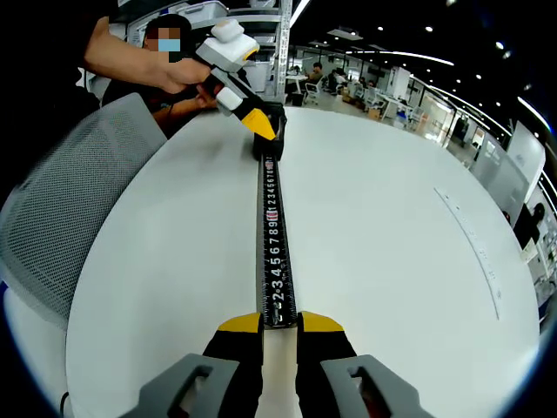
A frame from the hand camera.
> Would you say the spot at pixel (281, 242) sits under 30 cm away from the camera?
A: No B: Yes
B: Yes
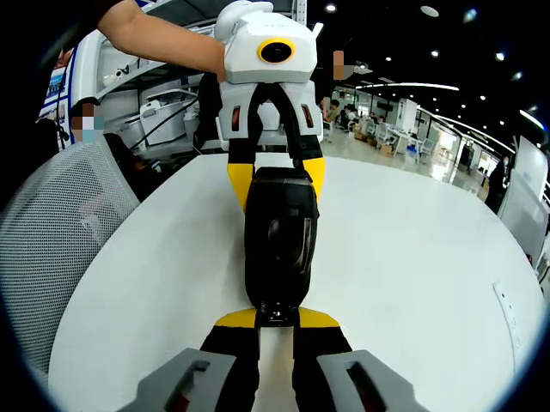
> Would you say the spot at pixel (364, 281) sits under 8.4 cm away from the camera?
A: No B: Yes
A: No
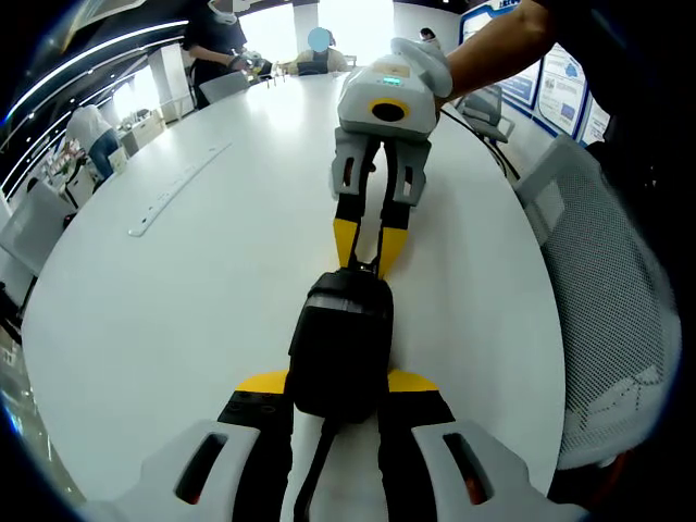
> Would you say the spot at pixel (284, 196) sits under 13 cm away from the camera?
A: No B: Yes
A: No
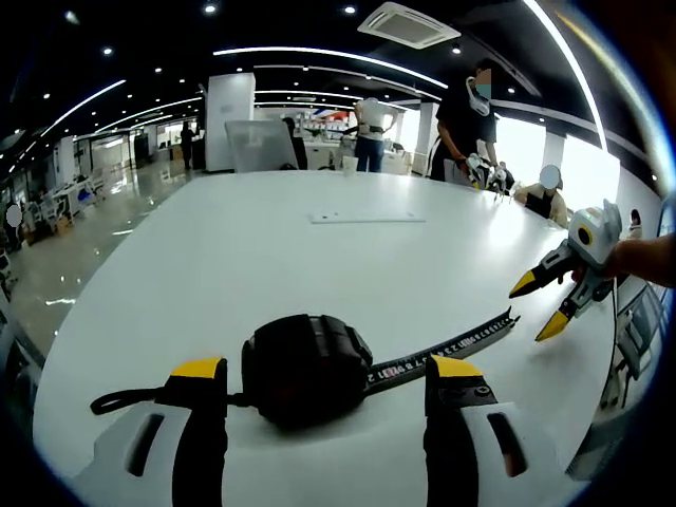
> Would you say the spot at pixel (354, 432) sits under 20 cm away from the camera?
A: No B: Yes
B: Yes
